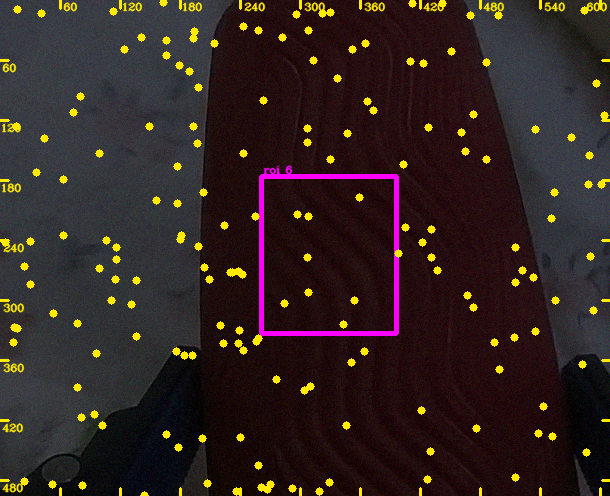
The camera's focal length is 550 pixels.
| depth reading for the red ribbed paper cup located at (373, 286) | 9 centimetres. |
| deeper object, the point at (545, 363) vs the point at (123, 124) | The point at (123, 124). |
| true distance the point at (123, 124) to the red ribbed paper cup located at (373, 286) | 21 centimetres. |
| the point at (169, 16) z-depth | 27 centimetres. |
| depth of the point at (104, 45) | 26 centimetres. |
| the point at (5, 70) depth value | 25 centimetres. |
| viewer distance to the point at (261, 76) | 10 centimetres. |
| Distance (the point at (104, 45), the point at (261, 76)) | 20 centimetres. |
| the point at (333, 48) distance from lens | 10 centimetres. |
